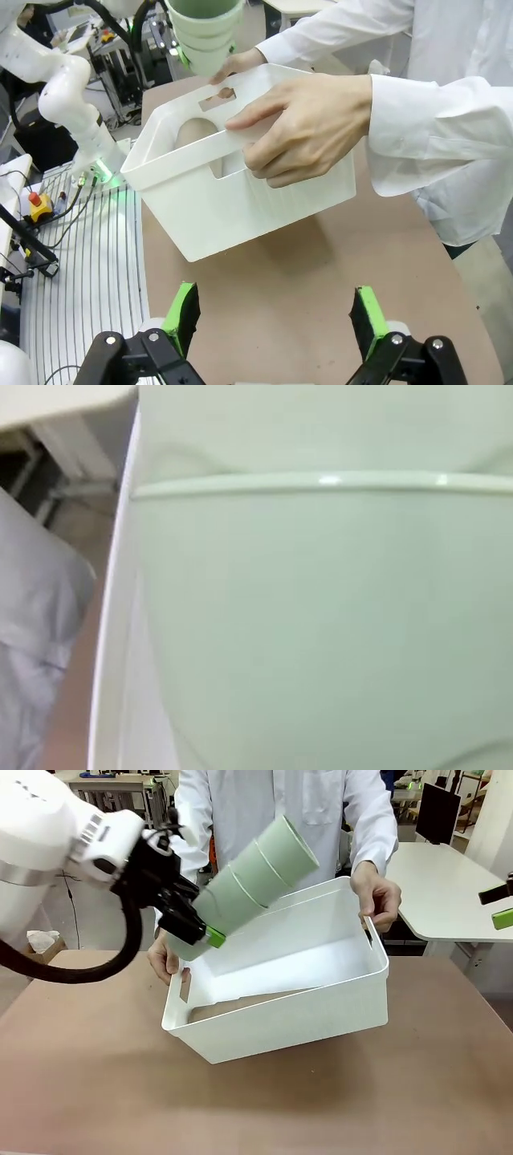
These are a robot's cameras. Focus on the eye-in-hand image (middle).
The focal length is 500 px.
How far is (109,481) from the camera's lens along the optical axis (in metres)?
2.213

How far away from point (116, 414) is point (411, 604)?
2216 millimetres

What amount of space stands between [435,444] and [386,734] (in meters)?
0.040

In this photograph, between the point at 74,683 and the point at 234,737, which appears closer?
the point at 234,737

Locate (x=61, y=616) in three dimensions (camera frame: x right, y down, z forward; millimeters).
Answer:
(-266, 49, 648)

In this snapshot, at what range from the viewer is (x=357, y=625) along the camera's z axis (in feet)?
0.202

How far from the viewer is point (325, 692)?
6.5cm

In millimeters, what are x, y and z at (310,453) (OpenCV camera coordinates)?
(6, -15, 59)

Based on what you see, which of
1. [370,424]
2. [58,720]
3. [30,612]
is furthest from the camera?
[30,612]

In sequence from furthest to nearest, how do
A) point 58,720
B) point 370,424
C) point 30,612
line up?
point 30,612 → point 58,720 → point 370,424

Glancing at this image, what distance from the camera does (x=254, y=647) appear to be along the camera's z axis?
6.6 centimetres

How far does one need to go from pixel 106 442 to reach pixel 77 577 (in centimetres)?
153.6

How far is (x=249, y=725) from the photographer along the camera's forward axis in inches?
2.77

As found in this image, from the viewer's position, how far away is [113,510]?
209.7 cm

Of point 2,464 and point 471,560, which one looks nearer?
point 471,560

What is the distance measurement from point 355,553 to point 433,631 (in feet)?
0.049

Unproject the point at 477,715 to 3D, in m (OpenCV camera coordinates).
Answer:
(0.033, 0.020, 0.067)

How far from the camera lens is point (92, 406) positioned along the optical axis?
900 millimetres

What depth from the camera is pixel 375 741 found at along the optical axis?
0.219ft

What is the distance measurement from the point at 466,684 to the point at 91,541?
2.104 metres

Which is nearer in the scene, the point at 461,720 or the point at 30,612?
the point at 461,720

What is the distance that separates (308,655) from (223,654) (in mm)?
12

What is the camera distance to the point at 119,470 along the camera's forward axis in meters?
2.162
